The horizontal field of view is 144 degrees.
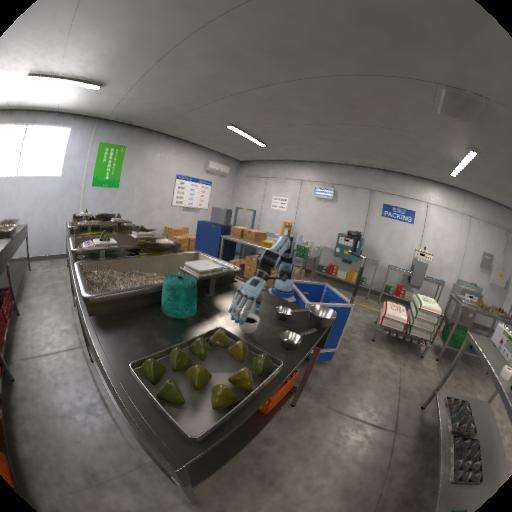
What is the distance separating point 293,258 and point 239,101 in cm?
248.8

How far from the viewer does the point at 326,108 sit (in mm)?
2124

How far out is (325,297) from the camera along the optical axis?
210.5cm

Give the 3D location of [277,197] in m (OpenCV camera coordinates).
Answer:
(0.602, -1.638, 5.504)

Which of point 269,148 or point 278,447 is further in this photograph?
point 269,148

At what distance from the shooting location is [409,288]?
3.645 meters

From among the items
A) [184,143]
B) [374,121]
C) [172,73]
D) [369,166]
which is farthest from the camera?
[184,143]

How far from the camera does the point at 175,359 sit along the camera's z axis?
0.515 metres

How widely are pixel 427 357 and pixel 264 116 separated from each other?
432.1 centimetres

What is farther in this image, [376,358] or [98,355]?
[376,358]

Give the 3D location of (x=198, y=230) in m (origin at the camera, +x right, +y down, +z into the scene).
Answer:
(-1.099, -0.487, 3.755)

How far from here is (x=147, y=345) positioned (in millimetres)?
593

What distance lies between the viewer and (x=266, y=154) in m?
5.022

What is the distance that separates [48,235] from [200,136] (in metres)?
3.991

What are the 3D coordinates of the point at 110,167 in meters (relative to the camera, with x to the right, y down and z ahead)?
(-3.023, -1.839, 3.179)

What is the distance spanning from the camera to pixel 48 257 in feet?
8.200

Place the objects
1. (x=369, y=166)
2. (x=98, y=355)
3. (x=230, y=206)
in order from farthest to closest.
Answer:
(x=230, y=206), (x=369, y=166), (x=98, y=355)

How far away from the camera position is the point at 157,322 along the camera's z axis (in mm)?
743

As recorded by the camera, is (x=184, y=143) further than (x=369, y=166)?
Yes

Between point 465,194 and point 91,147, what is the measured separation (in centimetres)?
794.7

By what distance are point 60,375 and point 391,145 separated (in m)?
4.957

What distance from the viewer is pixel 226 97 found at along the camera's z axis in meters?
2.260

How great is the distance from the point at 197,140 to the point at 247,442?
5.532 metres
